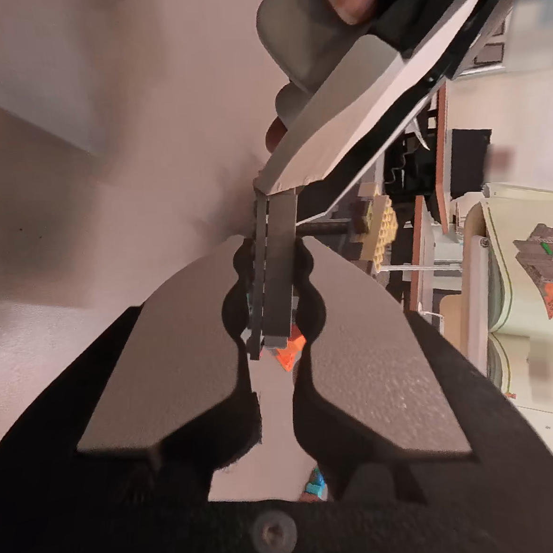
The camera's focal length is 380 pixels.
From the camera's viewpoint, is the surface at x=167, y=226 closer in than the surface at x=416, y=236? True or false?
true
